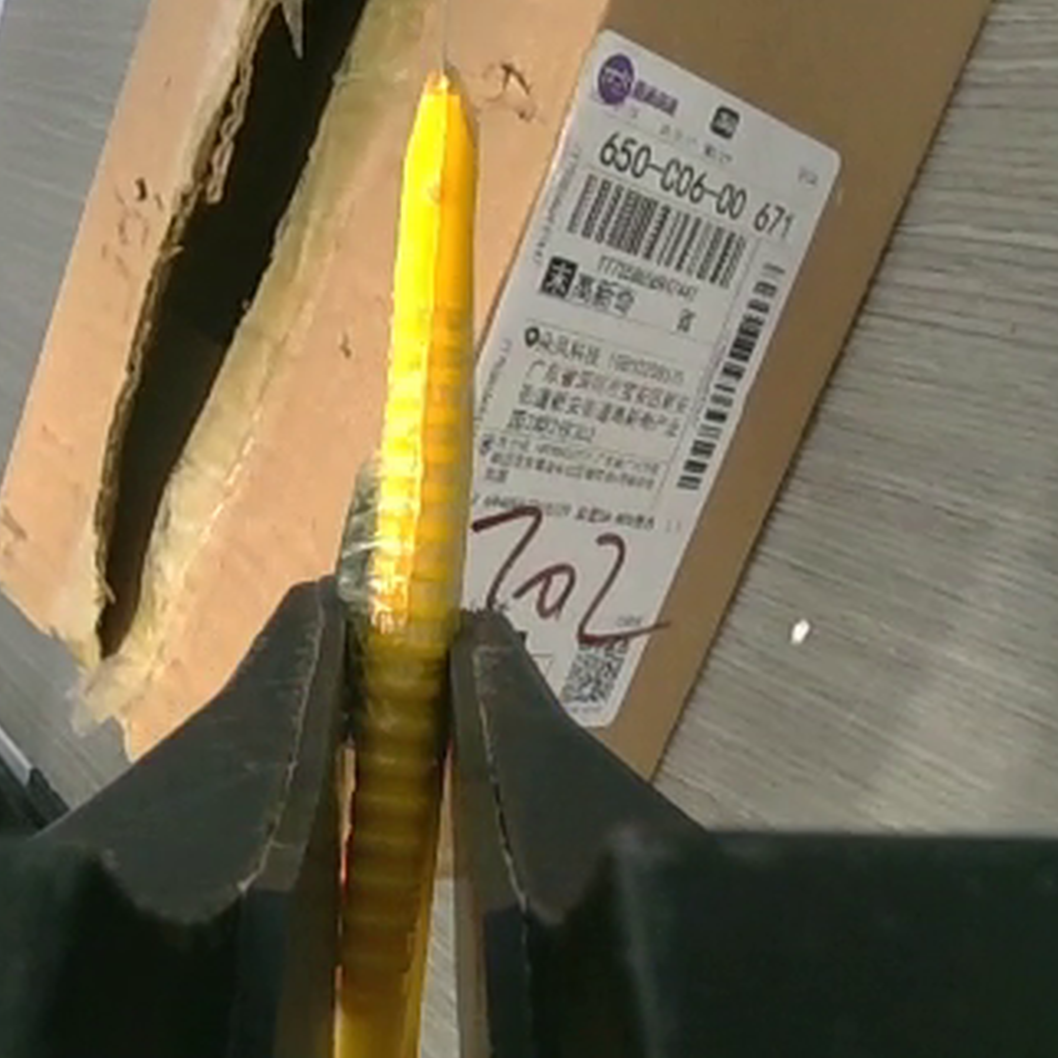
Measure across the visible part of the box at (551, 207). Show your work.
Physical size ≈ 18.4 cm
Endpoints: (132, 72), (857, 306)
Size in pixels = sqrt((857 - 132)^2 + (306 - 72)^2) = 762 px
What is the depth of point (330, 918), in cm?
9.6
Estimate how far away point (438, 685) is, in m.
0.13
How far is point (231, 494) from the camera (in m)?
0.27
